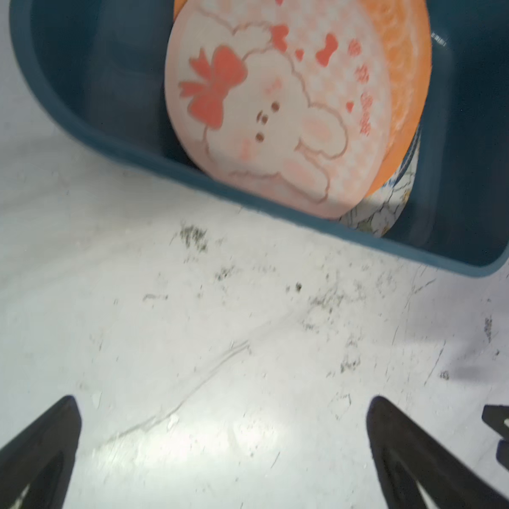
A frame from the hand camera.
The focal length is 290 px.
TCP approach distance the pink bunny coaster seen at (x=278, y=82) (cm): 16.5
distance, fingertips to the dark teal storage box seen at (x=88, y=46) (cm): 21.3
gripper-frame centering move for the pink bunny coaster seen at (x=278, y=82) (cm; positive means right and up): +3.4, +9.7
